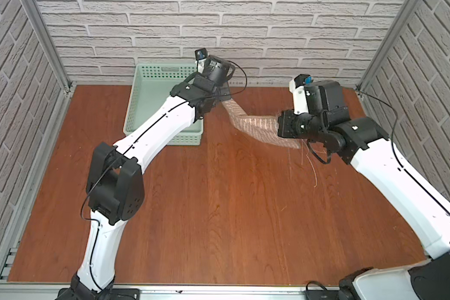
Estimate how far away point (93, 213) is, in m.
0.582
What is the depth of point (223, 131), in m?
1.095
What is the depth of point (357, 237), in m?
0.874
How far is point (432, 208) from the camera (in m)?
0.445
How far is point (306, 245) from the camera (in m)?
0.853
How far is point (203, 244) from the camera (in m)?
0.852
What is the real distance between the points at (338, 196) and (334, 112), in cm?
46.1
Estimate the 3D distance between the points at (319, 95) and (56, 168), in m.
0.824
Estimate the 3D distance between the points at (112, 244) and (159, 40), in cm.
72.4
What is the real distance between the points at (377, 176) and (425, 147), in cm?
57.2
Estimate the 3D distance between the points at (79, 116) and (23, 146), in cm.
21.7
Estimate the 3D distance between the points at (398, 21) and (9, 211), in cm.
135.2
